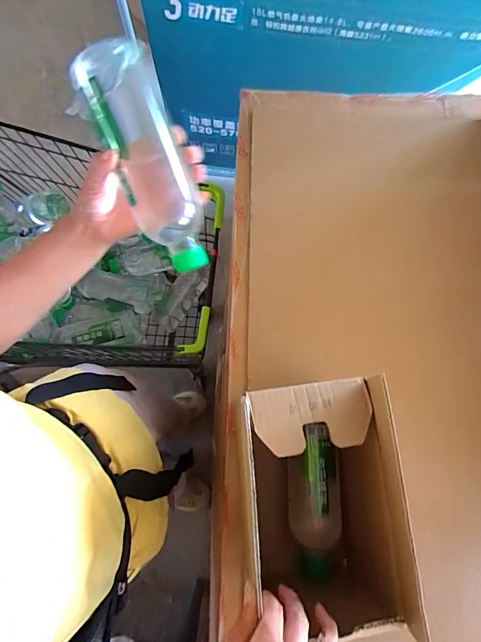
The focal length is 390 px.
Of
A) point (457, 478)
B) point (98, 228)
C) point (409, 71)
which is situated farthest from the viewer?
point (409, 71)

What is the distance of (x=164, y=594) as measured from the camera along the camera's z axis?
1.174m

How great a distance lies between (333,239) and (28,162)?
60.2 centimetres

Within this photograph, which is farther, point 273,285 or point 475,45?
point 475,45

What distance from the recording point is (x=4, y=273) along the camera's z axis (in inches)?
16.60

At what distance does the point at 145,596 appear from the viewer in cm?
117.1

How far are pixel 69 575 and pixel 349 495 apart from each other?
37.9 cm

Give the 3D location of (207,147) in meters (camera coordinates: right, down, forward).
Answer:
(-0.107, -0.567, 1.267)

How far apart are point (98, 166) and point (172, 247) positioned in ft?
0.317

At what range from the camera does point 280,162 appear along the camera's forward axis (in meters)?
0.623

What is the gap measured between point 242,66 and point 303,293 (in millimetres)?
631

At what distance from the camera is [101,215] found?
39.6cm

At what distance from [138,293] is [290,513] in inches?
20.81

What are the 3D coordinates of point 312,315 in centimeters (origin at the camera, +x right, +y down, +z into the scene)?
(13.5, -1.0, 72.5)

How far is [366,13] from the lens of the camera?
30.97 inches

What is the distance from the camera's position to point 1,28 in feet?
5.095

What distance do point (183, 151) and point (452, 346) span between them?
0.539 meters

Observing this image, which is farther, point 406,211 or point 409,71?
point 409,71

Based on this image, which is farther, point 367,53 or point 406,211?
point 367,53

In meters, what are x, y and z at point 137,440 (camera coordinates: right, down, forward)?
(-0.128, 0.147, 0.479)

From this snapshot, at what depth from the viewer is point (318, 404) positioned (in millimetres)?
387

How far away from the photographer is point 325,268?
0.698 metres

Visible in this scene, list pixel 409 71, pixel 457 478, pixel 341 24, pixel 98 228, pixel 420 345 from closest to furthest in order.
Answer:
pixel 98 228, pixel 457 478, pixel 420 345, pixel 341 24, pixel 409 71
